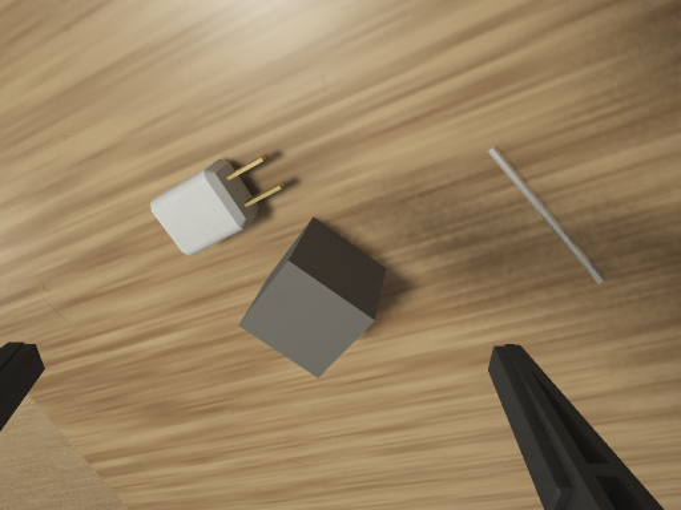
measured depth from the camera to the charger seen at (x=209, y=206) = 7.6 in
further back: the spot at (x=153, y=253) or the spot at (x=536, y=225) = the spot at (x=153, y=253)
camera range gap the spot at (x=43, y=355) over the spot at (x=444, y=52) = 4.6 in
